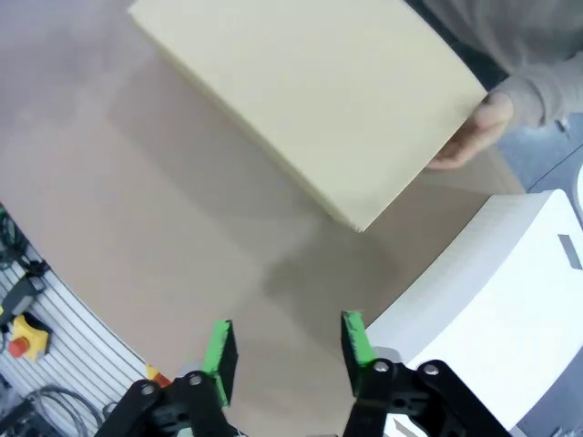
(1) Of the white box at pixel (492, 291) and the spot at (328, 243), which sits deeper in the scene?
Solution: It would be the spot at (328, 243).
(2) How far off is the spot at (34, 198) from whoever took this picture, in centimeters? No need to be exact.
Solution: 39 cm from the camera.
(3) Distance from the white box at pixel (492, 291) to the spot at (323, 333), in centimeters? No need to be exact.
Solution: Estimated: 23 cm.
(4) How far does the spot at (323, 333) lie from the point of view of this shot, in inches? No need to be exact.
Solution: Roughly 17 in from the viewpoint.
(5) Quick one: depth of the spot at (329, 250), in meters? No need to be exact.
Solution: 0.42 m from the camera.
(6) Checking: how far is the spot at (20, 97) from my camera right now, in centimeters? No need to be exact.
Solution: It's about 37 cm away.
